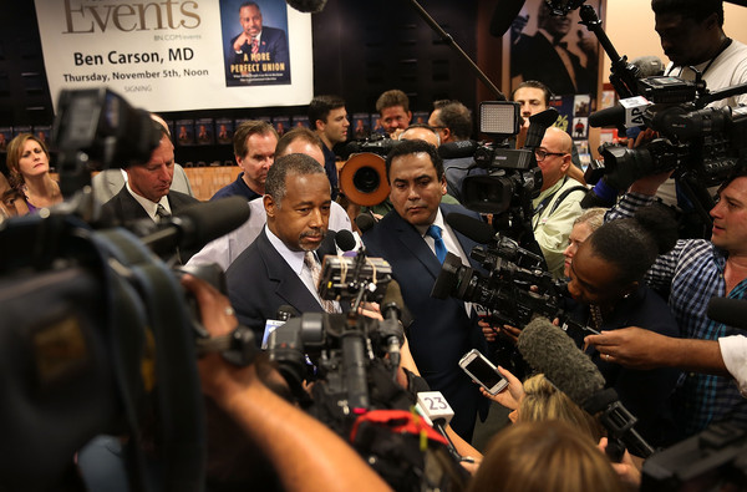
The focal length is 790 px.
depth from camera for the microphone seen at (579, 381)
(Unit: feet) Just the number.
5.2
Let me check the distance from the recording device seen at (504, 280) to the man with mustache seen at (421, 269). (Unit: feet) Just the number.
1.3
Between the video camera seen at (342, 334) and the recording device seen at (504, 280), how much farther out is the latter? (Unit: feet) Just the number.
1.9
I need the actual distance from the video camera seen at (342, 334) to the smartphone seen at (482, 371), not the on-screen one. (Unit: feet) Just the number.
2.2
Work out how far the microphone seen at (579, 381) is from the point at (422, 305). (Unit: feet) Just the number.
2.4
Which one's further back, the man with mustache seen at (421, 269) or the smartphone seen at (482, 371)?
man with mustache
